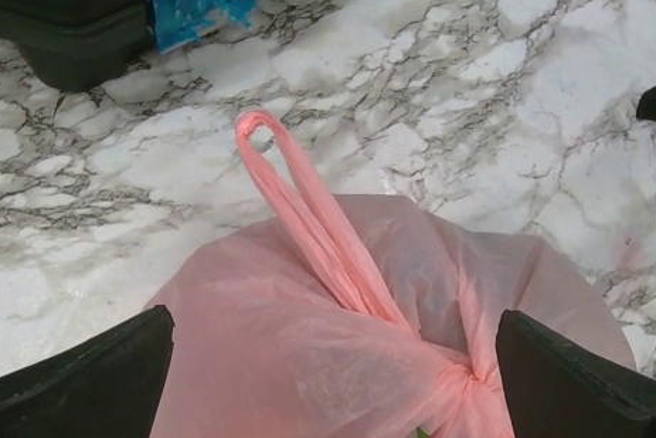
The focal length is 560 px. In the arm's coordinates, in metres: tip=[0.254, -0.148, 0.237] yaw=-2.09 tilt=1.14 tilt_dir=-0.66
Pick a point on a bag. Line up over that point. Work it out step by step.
Bag: pixel (332, 435)
Going straight down, the gripper lands at: (280, 348)
Offset right in the image ≈ 0.023 m
Offset up in the image ≈ -0.035 m
Image right, in the arm's axes = (cos(yaw), sin(yaw)) = (cos(-2.09), sin(-2.09)) = (-0.496, -0.868)
Image up, in the arm's axes = (-sin(yaw), cos(yaw)) = (0.868, -0.496)
Move = offset right · image right + offset up · image up = 0.023 · (-0.496, -0.868) + (-0.035) · (0.868, -0.496) = (-0.042, -0.003) m
Target = tip + move = (0.254, -0.148) + (-0.042, -0.003) = (0.212, -0.151) m
Length of the move = √((-0.042)² + (-0.003)²) = 0.042 m
Lined up before the move (within 0.02 m)? 0.042 ≥ 0.02, so no
